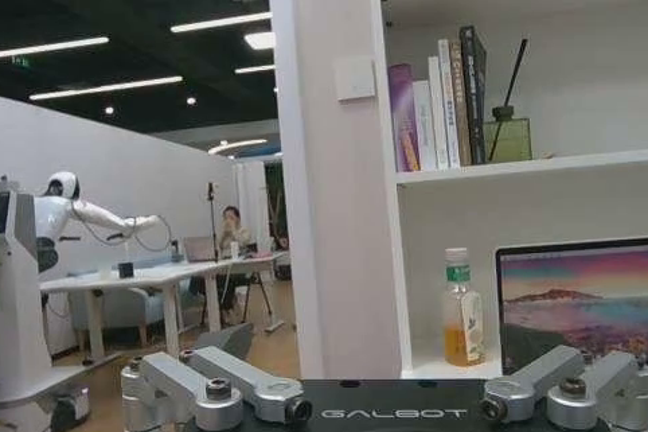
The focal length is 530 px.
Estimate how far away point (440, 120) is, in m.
0.97
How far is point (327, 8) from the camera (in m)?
1.19
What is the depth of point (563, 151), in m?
1.12
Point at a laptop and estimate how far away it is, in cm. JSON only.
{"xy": [633, 295], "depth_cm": 76.4}
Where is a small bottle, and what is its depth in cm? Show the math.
Location: (463, 304)
Edge pixels: (460, 247), (464, 365)
Size in the image = √((464 − 460)² + (365 − 247)²) = 118 px
True size ≈ 20.3 cm
Distance = focal length × true size ÷ size in the image = 530 × 20.3 ÷ 118 = 91.2 cm
